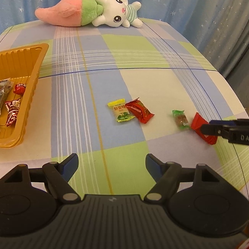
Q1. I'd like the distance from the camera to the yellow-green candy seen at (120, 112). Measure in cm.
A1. 23.5cm

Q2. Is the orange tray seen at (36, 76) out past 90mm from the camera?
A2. yes

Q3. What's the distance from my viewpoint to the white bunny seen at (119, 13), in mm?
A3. 376mm

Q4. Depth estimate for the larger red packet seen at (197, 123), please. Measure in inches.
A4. 9.7in

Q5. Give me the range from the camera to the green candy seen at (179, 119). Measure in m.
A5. 0.251m

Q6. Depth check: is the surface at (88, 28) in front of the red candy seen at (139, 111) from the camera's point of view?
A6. no

